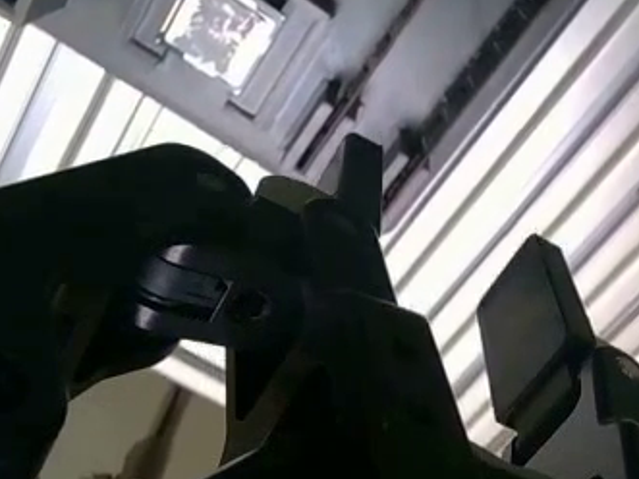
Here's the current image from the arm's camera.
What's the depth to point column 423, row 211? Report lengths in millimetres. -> Roughly 341 mm from the viewpoint.
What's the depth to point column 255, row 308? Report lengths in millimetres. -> Roughly 105 mm from the viewpoint.
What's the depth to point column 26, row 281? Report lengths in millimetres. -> Roughly 83 mm from the viewpoint.
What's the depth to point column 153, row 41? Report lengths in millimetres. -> Roughly 304 mm from the viewpoint.
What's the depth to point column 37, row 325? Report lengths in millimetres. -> Roughly 78 mm from the viewpoint.
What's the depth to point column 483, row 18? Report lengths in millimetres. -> Roughly 290 mm from the viewpoint.
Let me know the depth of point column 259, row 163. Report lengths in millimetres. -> Looks like 333 mm.
